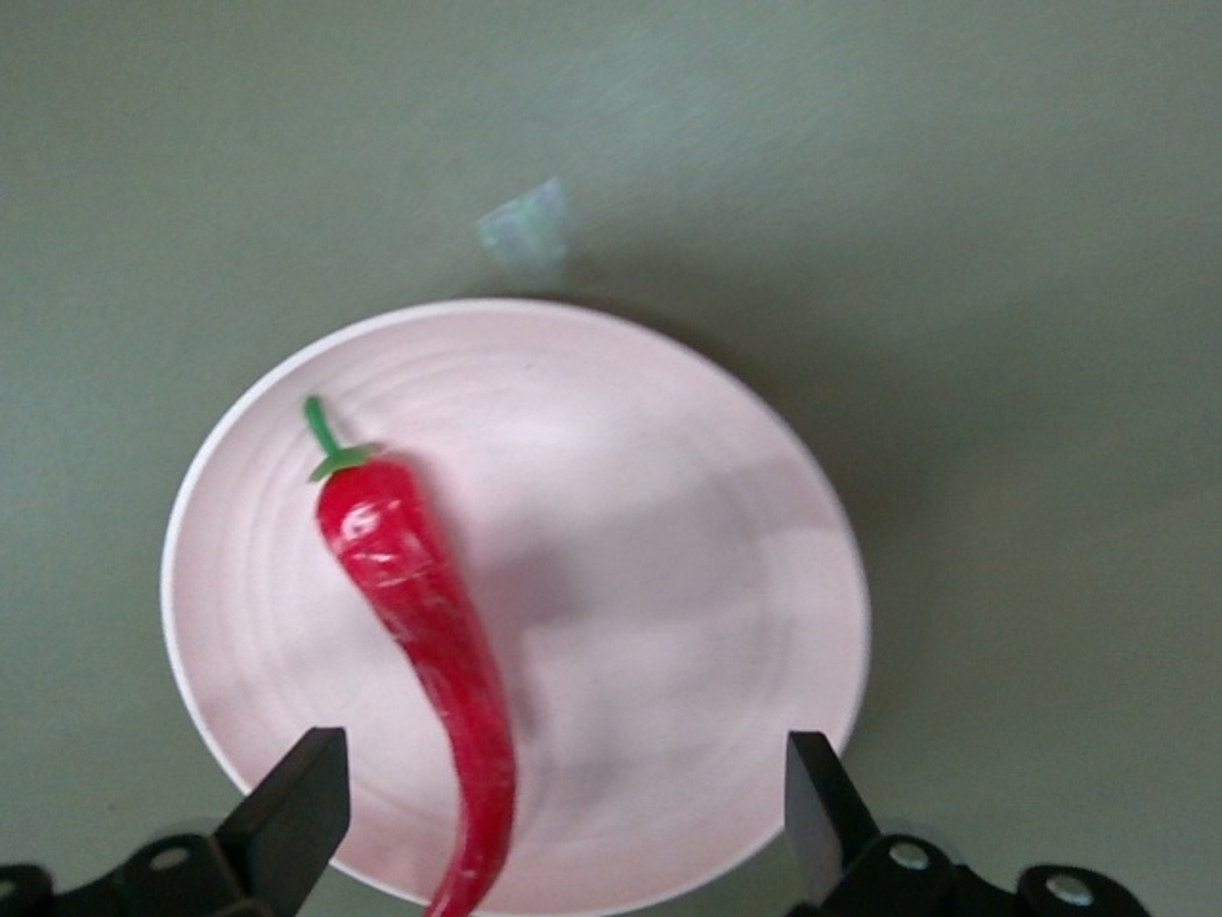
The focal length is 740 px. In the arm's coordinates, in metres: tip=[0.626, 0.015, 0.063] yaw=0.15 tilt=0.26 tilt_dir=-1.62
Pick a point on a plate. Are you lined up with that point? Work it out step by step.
Plate: pixel (655, 545)
Going straight down, the gripper lands at: (591, 609)
Gap right in the image ~ 0.018 m
Gap up in the image ~ 0.021 m
Image right, in the arm's axes = (cos(yaw), sin(yaw)) = (cos(0.15), sin(0.15)) = (0.989, 0.149)
Image up, in the arm's axes = (-sin(yaw), cos(yaw)) = (-0.149, 0.989)
Move = gap right * image right + gap up * image up = 0.018 * (0.989, 0.149) + 0.021 * (-0.149, 0.989) = (0.015, 0.023) m
Goal = tip + move = (0.626, 0.015) + (0.015, 0.023) = (0.641, 0.038) m
Length of the move = sqrt(0.015**2 + 0.023**2) = 0.027 m
Lined up (within 0.02 m)? 0.027 >= 0.02, so no
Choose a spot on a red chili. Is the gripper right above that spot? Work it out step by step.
Red chili: pixel (384, 535)
Going straight down, the gripper lands at: (591, 609)
Gap right in the image ~ -0.055 m
Gap up in the image ~ 0.029 m
Image right, in the arm's axes = (cos(yaw), sin(yaw)) = (cos(0.15), sin(0.15)) = (0.989, 0.149)
Image up, in the arm's axes = (-sin(yaw), cos(yaw)) = (-0.149, 0.989)
Move = gap right * image right + gap up * image up = -0.055 * (0.989, 0.149) + 0.029 * (-0.149, 0.989) = (-0.059, 0.020) m
Goal = tip + move = (0.626, 0.015) + (-0.059, 0.020) = (0.567, 0.035) m
Length of the move = sqrt((-0.059)**2 + 0.020**2) = 0.062 m
Lined up (within 0.02 m)? 0.062 >= 0.02, so no
